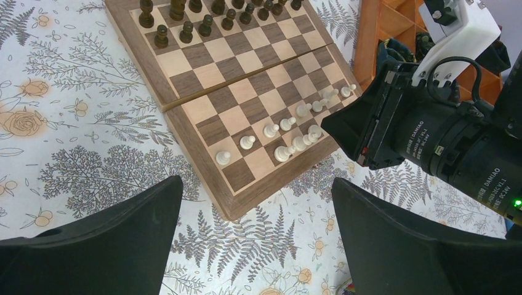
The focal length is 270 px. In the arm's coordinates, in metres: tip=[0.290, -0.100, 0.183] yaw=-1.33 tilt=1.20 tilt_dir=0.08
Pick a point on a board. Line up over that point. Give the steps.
Board: at (229, 115)
Spot straight below the gripper: (201, 206)
Error right in the picture ~ 0.021 m
Error up in the picture ~ 0.108 m
Picture right, in the arm's axes = (cos(yaw), sin(yaw)) = (cos(-1.33), sin(-1.33)) = (0.238, -0.971)
Picture up, in the arm's axes = (-sin(yaw), cos(yaw)) = (0.971, 0.238)
Move = error right * picture right + error up * picture up = 0.021 * (0.238, -0.971) + 0.108 * (0.971, 0.238) = (0.110, 0.005) m
New position = tip + move = (0.290, -0.100) + (0.110, 0.005) = (0.400, -0.095) m
Length of the move = sqrt(0.110**2 + 0.005**2) = 0.110 m
Lined up before the move (within 0.02 m)? 0.110 >= 0.02, so no
